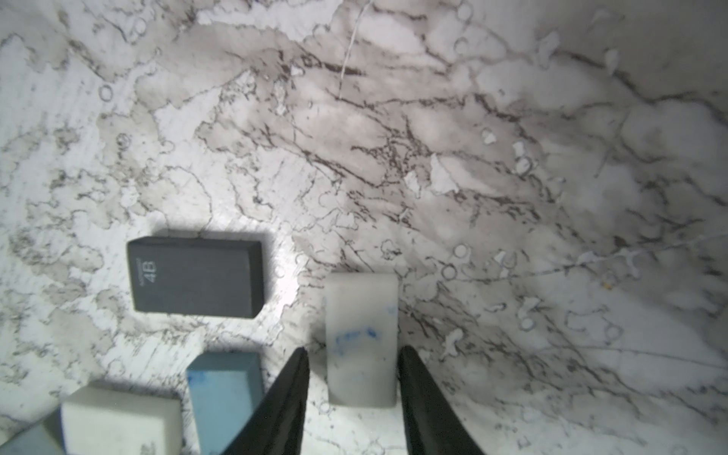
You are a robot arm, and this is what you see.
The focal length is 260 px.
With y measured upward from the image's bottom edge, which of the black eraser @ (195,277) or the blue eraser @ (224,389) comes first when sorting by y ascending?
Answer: The blue eraser.
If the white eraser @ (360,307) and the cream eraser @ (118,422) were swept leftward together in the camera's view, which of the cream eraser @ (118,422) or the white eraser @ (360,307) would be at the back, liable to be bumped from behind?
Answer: The white eraser.
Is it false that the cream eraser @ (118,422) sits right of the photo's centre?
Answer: Yes.
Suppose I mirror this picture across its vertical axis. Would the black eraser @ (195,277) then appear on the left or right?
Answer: Right.
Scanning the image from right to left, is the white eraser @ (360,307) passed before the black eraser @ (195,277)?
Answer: Yes.
